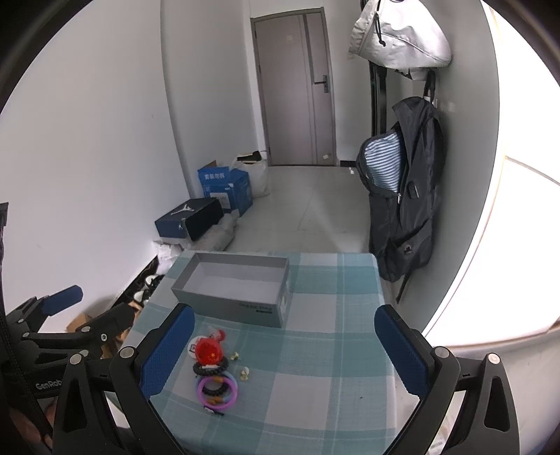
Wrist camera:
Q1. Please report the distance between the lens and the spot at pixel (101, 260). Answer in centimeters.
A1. It's roughly 74.5 centimeters from the lens.

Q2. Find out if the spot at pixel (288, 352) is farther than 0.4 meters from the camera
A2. nope

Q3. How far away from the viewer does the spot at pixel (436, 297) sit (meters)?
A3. Somewhere near 0.403 meters.

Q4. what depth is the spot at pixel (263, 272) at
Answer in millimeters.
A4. I'd estimate 378 millimeters.

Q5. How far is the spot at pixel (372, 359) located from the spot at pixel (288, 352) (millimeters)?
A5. ~120 millimeters

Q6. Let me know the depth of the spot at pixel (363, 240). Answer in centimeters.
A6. Maybe 116.6 centimeters.

